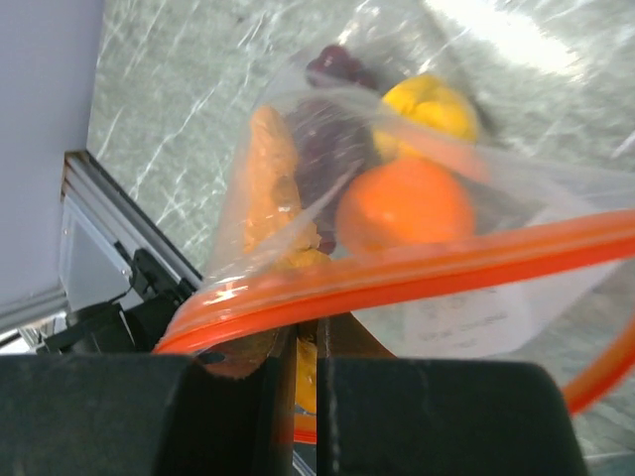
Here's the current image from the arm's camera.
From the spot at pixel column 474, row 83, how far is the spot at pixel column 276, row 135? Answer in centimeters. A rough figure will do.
15
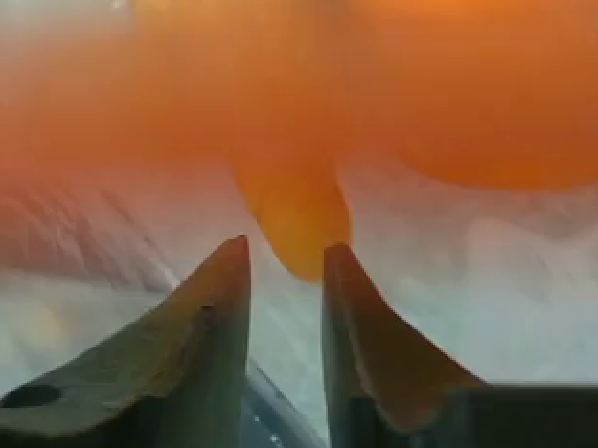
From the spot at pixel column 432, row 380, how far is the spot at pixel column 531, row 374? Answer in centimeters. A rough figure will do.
21
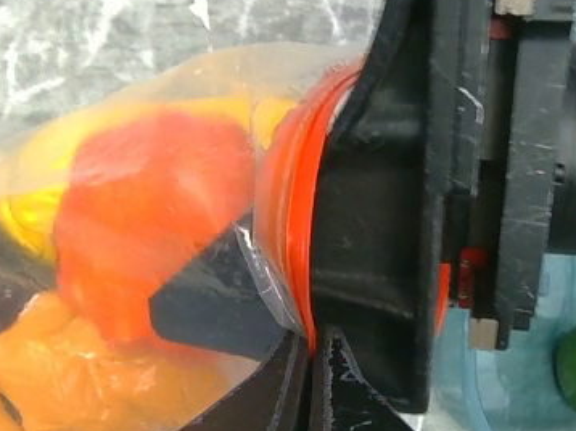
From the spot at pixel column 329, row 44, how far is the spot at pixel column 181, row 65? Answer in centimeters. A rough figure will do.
11
